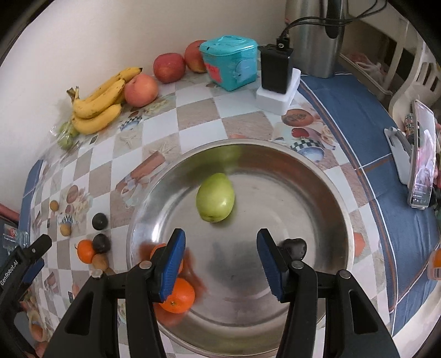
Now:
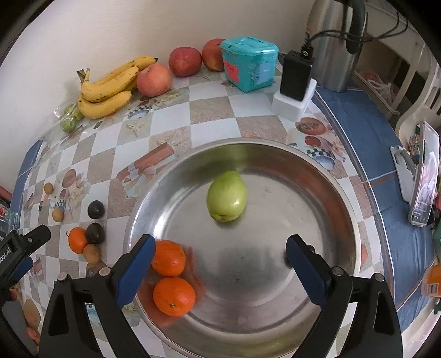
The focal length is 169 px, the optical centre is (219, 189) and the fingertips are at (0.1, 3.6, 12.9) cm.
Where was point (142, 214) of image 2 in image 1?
[140, 222]
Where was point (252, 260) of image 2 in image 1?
[245, 257]
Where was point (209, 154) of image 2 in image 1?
[197, 158]
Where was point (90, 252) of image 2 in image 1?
[99, 261]
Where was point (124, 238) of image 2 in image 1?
[126, 245]
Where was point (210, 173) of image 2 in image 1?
[200, 177]
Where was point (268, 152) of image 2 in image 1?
[253, 151]
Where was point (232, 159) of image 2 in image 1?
[219, 160]
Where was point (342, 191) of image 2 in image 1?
[330, 181]
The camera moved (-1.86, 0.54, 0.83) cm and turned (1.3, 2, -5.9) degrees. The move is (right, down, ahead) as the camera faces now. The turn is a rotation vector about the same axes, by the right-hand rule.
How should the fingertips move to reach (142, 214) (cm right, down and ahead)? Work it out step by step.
Match in image 1: (140, 222)
Lens distortion: too large to triangulate
Depth by eye ≈ 15.8 cm
Right of the camera ≈ -7.9 cm
Down from the camera ≈ 2.6 cm
From the fingertips = (right, down, depth) - fingertips = (-7.9, 2.6, 15.8) - (0.1, 3.6, 12.9) = (-8.0, -1.0, 2.9) cm
Between the fingers? no
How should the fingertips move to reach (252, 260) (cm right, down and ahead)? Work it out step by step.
Match in image 1: (245, 257)
Lens distortion: small
Corrected for the turn = (245, 257) rotated by (-1.3, -2, 5.9) degrees = (232, 263)
Shift in x = 232 - 252 = -20 px
Pixels from centre = 232 - 219 = 13 px
Depth = (focal length · move right - pixels from centre · move ahead) / shift = (169 · (-1.86) - 13 · 0.83) / (-20) = (-314.34 - 10.79) / (-20) = -325.13 / (-20) = 16.3 cm
Right of the camera ≈ 3.4 cm
Down from the camera ≈ 7.4 cm
From the fingertips = (right, down, depth) - fingertips = (3.4, 7.4, 16.3) - (0.1, 3.6, 12.9) = (3.3, 3.8, 3.4) cm
Between the fingers? no
